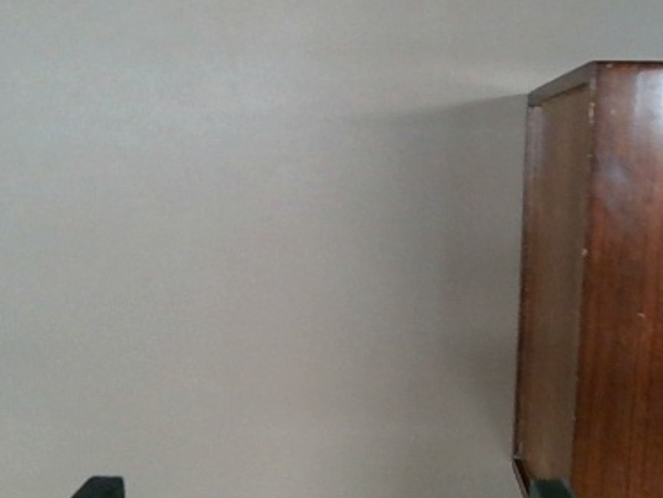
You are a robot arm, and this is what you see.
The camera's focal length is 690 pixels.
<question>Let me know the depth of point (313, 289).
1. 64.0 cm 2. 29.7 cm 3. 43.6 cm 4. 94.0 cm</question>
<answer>1.</answer>
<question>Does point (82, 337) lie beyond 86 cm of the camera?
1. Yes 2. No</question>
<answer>2.</answer>
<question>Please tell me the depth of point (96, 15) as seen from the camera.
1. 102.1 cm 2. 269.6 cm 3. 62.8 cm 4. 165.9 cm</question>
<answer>3.</answer>
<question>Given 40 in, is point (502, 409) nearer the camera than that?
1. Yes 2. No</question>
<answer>1.</answer>
